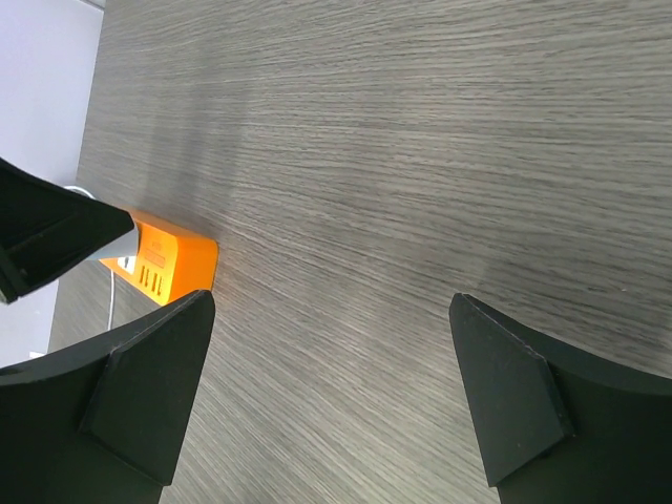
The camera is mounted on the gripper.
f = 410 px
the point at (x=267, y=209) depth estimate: 256mm.
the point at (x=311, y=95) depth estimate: 236mm.
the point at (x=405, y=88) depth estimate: 193mm.
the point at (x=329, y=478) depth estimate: 207mm.
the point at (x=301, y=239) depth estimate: 233mm.
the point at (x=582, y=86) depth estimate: 143mm.
